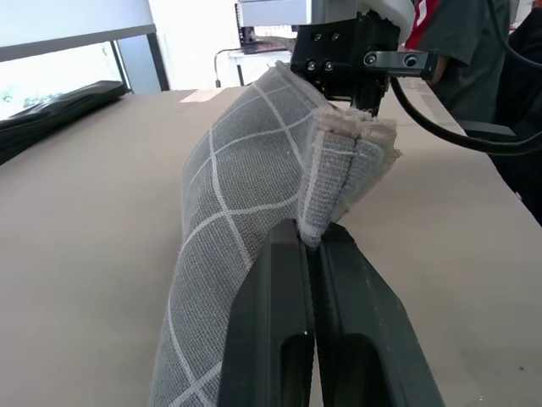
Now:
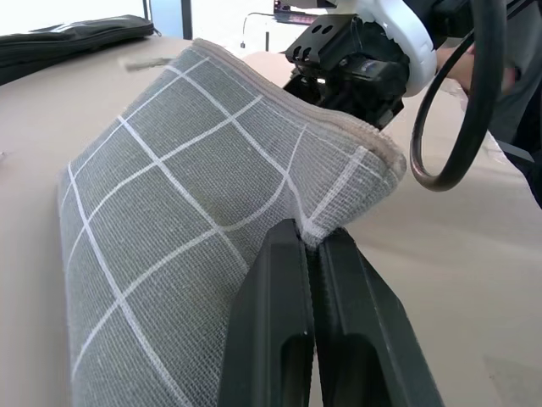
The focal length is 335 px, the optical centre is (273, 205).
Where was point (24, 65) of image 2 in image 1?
[6, 151]
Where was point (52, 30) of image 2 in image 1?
[28, 113]
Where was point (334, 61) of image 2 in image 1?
moved
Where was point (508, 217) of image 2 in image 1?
[480, 200]
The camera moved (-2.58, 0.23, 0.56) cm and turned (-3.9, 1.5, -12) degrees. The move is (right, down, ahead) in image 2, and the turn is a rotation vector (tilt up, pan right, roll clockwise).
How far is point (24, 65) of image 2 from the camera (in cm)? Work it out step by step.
Same point in image 1: (6, 151)
Lens distortion: too large to triangulate
Depth by eye ≈ 41.6 cm
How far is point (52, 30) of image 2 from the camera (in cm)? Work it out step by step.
Same point in image 1: (28, 113)
Lens distortion: too large to triangulate
Depth by eye ≈ 46.0 cm
